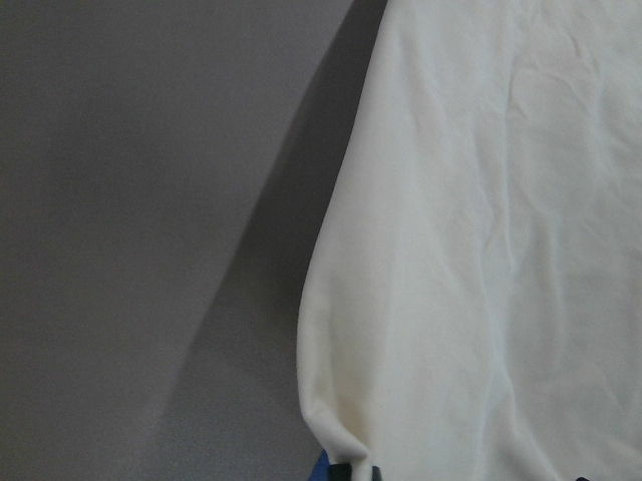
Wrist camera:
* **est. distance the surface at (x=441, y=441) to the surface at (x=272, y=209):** 13.6 cm
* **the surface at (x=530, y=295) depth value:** 24.8 cm
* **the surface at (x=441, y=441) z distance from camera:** 22.2 cm
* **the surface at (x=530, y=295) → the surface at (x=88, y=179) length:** 21.8 cm
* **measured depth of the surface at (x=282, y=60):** 20.4 cm
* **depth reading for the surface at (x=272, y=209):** 20.3 cm
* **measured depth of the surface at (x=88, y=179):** 18.1 cm
